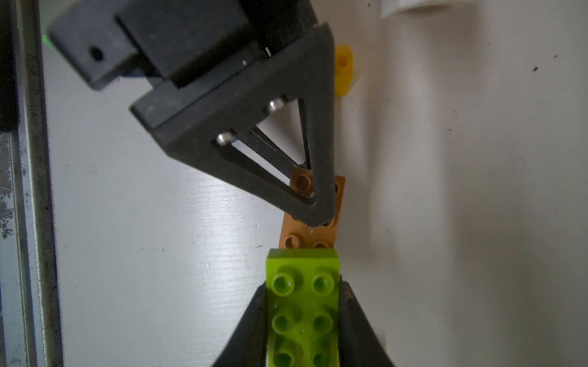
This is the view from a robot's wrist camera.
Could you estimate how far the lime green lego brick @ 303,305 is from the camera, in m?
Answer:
0.085m
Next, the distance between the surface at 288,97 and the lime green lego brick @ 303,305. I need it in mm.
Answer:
76mm
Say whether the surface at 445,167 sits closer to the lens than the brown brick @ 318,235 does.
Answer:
No
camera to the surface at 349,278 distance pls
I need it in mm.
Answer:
163mm
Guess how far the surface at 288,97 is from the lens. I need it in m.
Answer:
0.071m
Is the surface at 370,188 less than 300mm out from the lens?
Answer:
Yes
